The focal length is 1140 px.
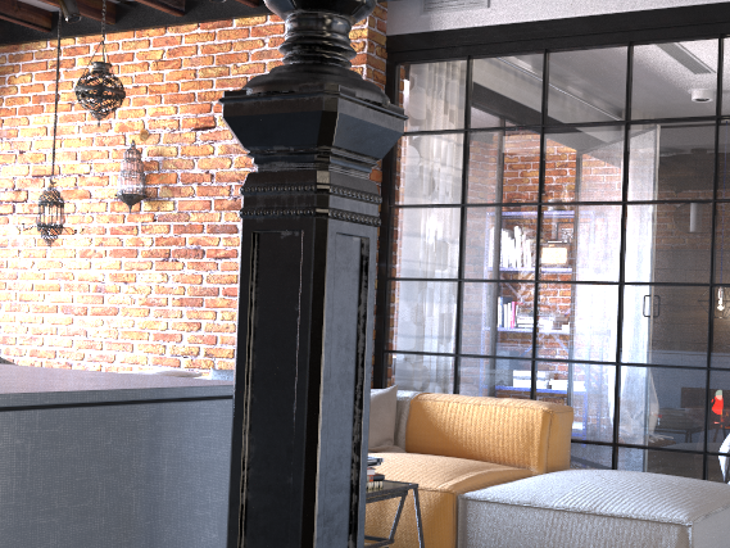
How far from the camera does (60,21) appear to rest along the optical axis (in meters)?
6.62

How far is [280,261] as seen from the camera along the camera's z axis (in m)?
1.60

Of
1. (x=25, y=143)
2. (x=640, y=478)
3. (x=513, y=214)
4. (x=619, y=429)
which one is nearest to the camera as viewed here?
(x=640, y=478)

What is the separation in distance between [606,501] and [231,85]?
3366 millimetres

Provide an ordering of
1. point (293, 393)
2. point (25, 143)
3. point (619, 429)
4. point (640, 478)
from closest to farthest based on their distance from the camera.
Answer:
point (293, 393)
point (640, 478)
point (619, 429)
point (25, 143)

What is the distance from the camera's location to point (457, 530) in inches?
163

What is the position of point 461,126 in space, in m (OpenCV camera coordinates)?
(0.48, -0.74, 5.72)

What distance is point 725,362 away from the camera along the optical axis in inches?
193

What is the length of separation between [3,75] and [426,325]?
330cm

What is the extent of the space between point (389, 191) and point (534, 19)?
1.14 meters

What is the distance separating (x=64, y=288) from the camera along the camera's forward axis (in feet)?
22.5

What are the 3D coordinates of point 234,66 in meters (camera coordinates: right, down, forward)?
(-0.70, -1.12, 6.27)

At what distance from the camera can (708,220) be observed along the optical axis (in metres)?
5.00

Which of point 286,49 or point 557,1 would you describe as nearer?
point 286,49

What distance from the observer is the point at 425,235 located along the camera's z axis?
5794mm

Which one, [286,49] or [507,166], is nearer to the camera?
[286,49]

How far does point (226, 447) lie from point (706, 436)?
352 cm

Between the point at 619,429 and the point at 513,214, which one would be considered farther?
the point at 513,214

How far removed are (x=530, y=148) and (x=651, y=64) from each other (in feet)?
2.30

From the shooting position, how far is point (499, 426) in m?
4.87

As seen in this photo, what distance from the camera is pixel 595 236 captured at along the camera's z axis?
208 inches

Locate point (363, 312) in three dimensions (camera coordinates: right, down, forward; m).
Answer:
(0.00, 0.06, 1.65)

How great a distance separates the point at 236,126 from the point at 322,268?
9.5 inches
